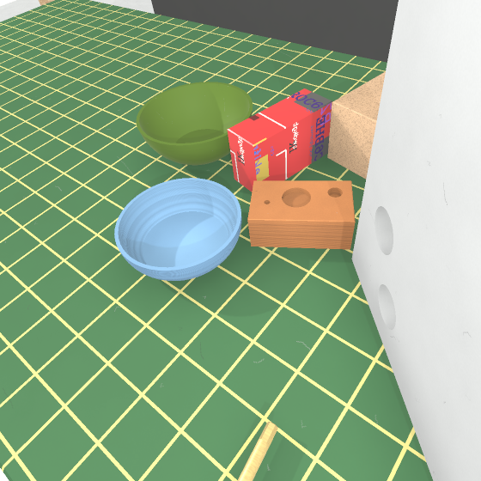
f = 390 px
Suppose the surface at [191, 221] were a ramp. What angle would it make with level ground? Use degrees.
approx. 0°
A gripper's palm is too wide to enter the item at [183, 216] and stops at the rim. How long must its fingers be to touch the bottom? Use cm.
approx. 2.6 centimetres
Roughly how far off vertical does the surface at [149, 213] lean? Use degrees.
approx. 29°
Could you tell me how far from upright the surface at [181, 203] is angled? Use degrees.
approx. 35°
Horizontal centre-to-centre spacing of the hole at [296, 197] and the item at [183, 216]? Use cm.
approx. 9.0 centimetres
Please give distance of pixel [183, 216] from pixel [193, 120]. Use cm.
approx. 13.6 centimetres
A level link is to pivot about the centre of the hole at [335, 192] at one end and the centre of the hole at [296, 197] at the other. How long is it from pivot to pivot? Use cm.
approx. 2.9 centimetres
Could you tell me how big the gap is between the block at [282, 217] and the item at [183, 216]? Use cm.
approx. 0.5 centimetres
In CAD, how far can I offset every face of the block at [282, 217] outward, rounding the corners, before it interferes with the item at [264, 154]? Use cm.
approx. 1.3 centimetres
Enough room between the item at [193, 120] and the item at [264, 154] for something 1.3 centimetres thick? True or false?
false
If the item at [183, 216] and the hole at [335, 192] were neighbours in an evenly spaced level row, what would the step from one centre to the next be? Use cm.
approx. 11.9 centimetres
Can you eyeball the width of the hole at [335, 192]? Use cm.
approx. 1.1 centimetres
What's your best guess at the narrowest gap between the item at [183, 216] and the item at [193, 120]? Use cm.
approx. 2.8 centimetres
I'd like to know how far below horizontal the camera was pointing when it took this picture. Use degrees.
approx. 48°
